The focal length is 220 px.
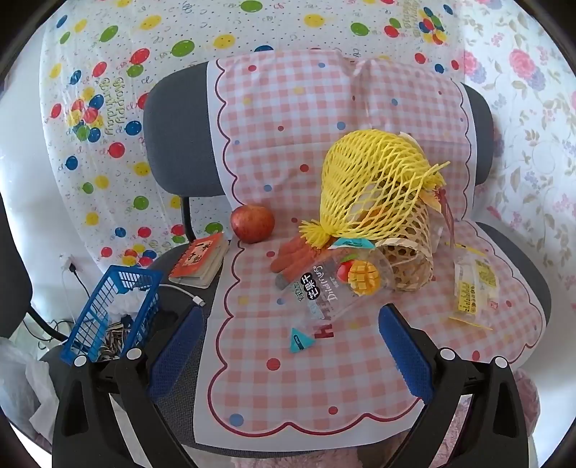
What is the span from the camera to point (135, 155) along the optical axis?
0.420 m

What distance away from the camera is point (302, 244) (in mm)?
335

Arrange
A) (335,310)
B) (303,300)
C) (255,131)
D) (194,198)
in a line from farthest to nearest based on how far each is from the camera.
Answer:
1. (194,198)
2. (255,131)
3. (303,300)
4. (335,310)

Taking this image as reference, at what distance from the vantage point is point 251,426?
0.165 metres

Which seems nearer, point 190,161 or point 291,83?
point 291,83

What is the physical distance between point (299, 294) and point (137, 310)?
0.223 meters

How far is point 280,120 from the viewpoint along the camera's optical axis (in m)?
0.330

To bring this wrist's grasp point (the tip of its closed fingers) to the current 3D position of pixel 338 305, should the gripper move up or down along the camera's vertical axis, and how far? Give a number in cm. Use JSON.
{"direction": "down", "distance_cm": 3.3}

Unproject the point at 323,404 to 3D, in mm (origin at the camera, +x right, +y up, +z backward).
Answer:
(33, -160, -180)

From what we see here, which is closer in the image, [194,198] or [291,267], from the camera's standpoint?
[291,267]

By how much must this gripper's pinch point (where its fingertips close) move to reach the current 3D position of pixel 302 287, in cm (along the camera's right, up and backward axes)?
(1.5, -1.8, -14.4)

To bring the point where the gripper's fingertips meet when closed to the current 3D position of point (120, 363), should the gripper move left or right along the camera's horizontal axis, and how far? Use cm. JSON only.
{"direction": "left", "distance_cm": 6.1}

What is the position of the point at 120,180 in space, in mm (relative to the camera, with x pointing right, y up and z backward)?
(-448, 172, -441)

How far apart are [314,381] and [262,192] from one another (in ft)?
1.076

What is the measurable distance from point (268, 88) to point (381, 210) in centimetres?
27.8

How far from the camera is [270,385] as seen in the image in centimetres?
20.2

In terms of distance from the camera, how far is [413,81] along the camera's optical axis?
0.308 m

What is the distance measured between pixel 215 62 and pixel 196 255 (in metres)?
0.365

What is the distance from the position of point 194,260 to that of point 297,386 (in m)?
0.246

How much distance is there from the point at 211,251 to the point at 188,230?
0.146 m

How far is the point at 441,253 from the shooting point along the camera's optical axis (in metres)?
0.345

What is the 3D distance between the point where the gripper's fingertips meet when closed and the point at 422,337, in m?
0.079

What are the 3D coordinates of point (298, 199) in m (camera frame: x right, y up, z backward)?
(0.016, 0.087, -0.413)

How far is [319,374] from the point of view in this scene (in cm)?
20.6

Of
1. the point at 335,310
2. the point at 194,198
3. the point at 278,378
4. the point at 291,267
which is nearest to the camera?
the point at 278,378

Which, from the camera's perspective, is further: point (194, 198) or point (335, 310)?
point (194, 198)

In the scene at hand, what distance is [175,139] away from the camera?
0.338m
